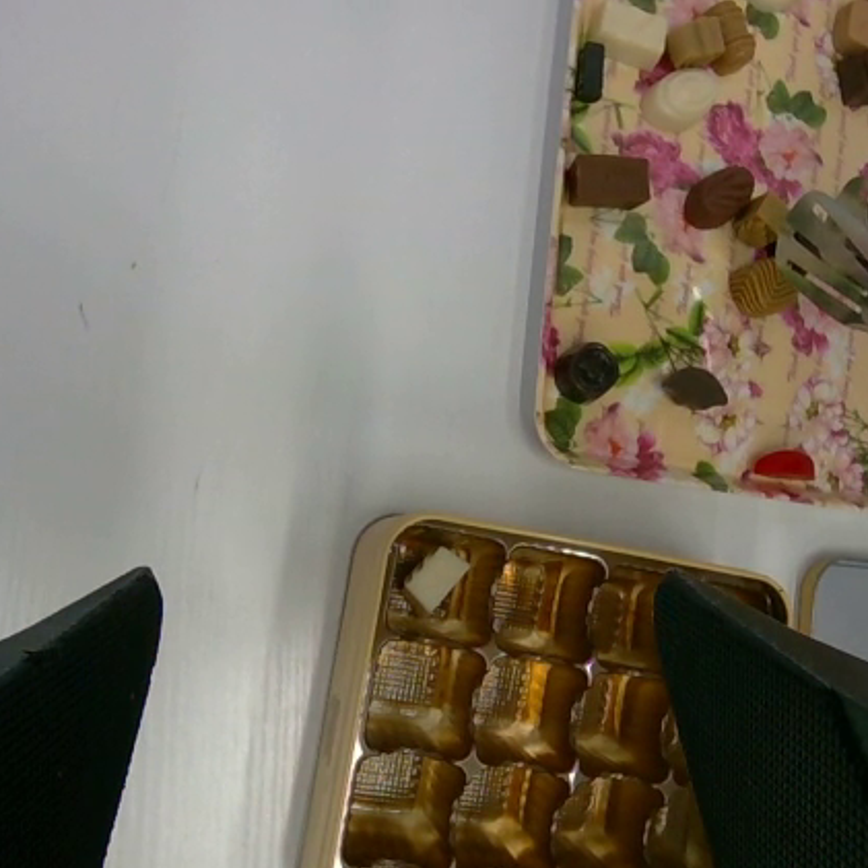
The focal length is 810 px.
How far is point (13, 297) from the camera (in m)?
0.314
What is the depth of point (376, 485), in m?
0.350
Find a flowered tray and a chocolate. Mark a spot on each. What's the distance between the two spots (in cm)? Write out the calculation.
Flowered tray: pixel (636, 281), depth ≈ 38.4 cm
Chocolate: pixel (598, 182), depth ≈ 36.8 cm
Offset across the image ≈ 4.6 cm
Depth offset = 38.4 - 36.8 = 1.6 cm
Total distance = √(offset across the image² + depth offset²) = √(4.6² + 1.6²) = 4.9 cm
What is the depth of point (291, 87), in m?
0.346
